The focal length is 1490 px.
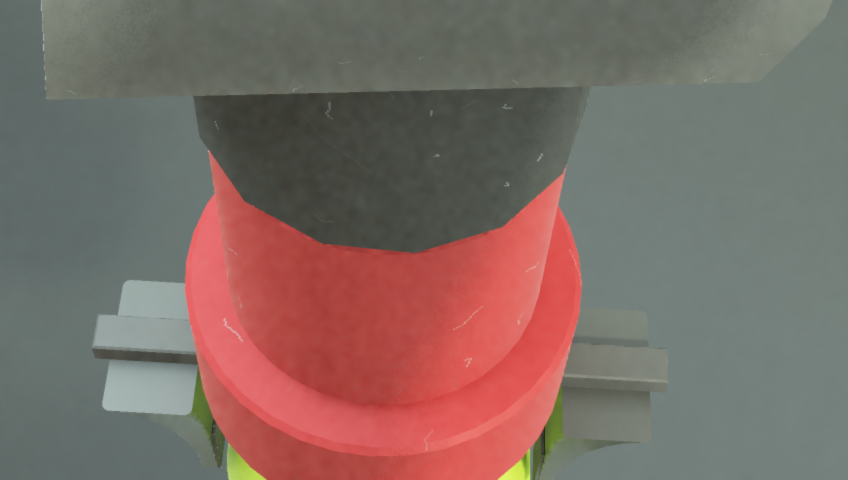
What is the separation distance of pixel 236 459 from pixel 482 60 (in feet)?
0.737

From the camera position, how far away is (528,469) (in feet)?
1.309

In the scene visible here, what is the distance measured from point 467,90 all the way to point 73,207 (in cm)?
69.8

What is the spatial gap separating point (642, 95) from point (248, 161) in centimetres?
42.9

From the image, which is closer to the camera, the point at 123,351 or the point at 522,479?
the point at 123,351

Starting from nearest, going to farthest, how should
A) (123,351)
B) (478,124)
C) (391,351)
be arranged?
(478,124), (391,351), (123,351)

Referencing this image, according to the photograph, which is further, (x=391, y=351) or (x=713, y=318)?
(x=713, y=318)

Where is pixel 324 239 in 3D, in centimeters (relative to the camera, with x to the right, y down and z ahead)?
(-1.6, 0.0, 23.7)

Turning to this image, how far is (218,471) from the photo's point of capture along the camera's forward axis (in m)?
0.905

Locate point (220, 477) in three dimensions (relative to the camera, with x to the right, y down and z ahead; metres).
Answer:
(-0.124, 0.144, 0.906)

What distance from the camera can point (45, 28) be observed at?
16.3 centimetres

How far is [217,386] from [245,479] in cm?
8.7

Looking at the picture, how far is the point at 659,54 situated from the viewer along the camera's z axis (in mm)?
191

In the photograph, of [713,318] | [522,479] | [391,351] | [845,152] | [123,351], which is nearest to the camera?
[391,351]

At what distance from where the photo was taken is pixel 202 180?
80.4cm

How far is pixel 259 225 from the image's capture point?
0.249 meters

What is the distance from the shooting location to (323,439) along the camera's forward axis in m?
0.289

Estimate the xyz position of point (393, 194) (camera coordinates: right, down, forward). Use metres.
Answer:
(-0.005, -0.007, 0.224)

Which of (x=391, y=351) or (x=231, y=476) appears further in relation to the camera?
(x=231, y=476)

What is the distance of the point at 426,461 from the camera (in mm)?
294

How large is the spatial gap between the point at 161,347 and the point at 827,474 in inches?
16.60

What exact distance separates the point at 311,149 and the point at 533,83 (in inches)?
1.52

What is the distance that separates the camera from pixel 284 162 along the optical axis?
0.225m
